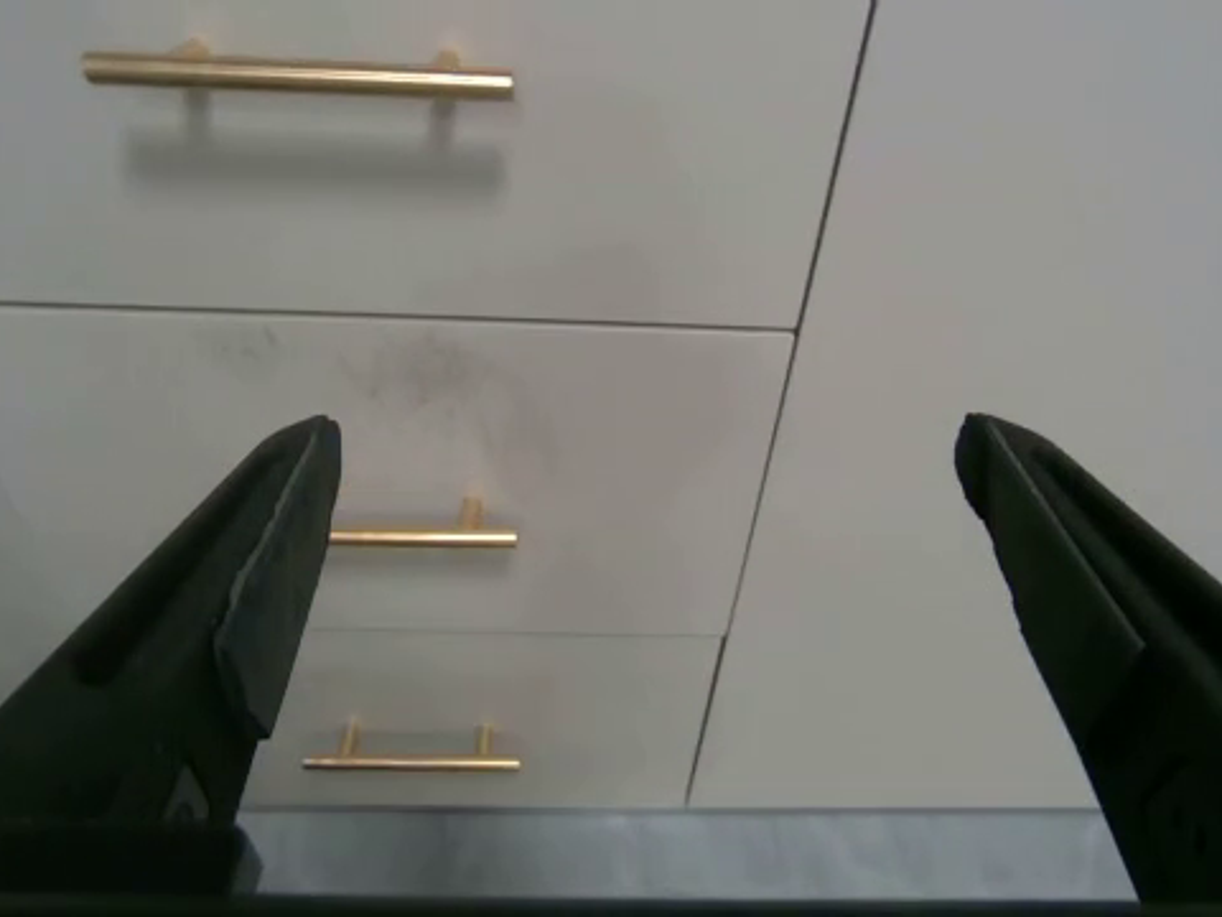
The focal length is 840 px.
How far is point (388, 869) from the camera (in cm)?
71.3
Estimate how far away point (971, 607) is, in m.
0.598
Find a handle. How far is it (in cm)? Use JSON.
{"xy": [184, 67], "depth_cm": 30.8}
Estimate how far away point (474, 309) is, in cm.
40.5
